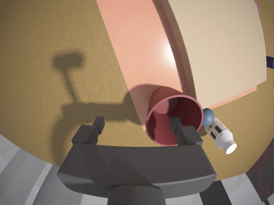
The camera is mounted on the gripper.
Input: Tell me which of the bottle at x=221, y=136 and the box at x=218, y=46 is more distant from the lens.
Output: The bottle
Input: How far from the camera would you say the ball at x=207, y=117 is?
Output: 22.0 centimetres
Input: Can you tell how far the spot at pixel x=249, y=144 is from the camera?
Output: 32.8 centimetres
